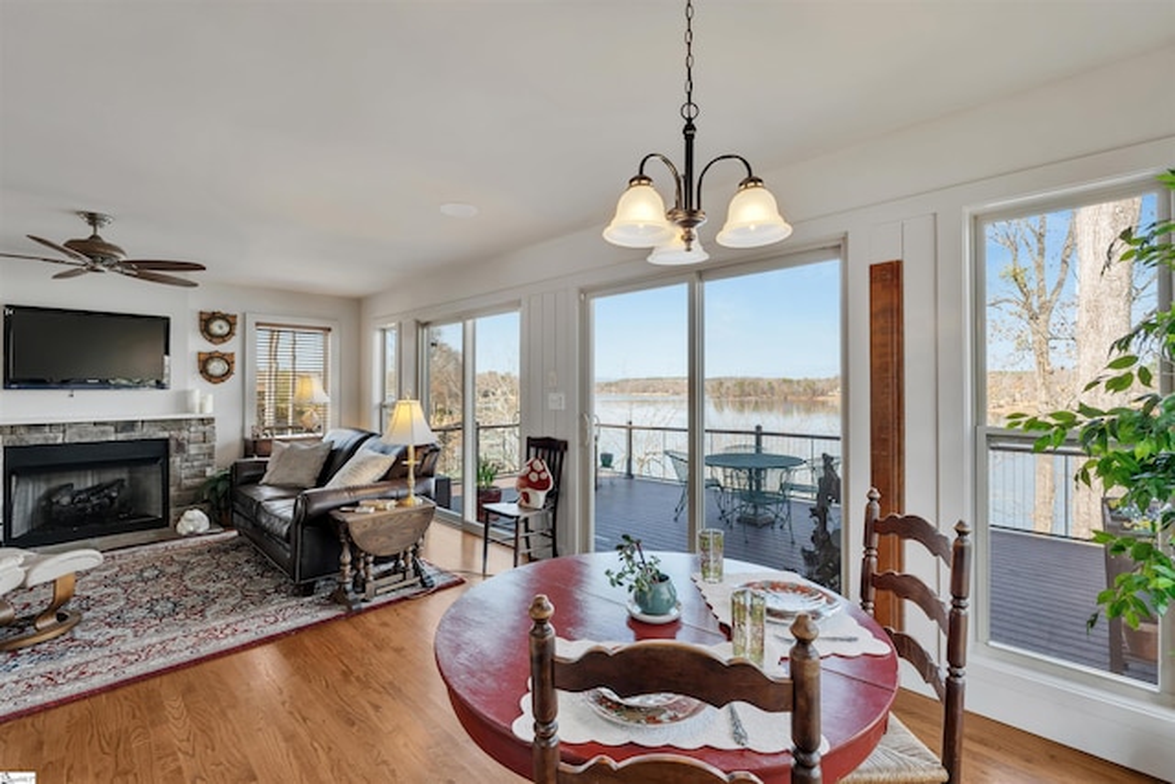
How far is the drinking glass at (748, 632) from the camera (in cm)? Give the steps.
Endpoints: (749, 587), (749, 662)
Actual span ≈ 16.6 cm
Span in the image = 662 - 587 = 75 px
Focal length ≈ 540 px
Distance = focal length * actual span / span in the image = 540 * 16.6 / 75 = 119.5 cm
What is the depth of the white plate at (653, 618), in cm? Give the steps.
Endpoints: (627, 609), (680, 615)
Actual span ≈ 14.2 cm
Span in the image = sqrt((680 - 627)^2 + (615 - 609)^2) = 53 px
Distance = focal length * actual span / span in the image = 540 * 14.2 / 53 = 144.7 cm
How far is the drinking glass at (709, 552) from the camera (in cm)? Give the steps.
Endpoints: (711, 528), (711, 582)
Actual span ≈ 17.6 cm
Span in the image = 582 - 528 = 54 px
Distance = focal length * actual span / span in the image = 540 * 17.6 / 54 = 176.0 cm
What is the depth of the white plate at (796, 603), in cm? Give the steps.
Endpoints: (740, 587), (838, 596)
Actual span ≈ 27.4 cm
Span in the image = sqrt((838 - 740)^2 + (596 - 587)^2) = 98 px
Distance = focal length * actual span / span in the image = 540 * 27.4 / 98 = 151.0 cm
